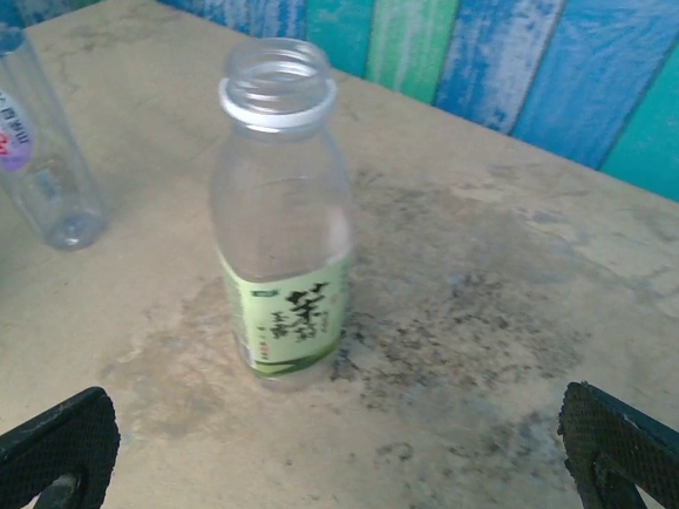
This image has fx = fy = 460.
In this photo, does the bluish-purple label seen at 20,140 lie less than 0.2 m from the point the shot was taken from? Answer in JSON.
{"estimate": false}
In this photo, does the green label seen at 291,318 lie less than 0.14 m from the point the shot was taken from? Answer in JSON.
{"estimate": false}
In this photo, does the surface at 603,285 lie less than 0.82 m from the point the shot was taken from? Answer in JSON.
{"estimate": true}
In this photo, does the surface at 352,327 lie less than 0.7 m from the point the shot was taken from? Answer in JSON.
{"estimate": true}
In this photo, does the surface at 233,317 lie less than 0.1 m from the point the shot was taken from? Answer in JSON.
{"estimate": false}
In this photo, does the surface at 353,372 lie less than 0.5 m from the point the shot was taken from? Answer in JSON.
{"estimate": true}
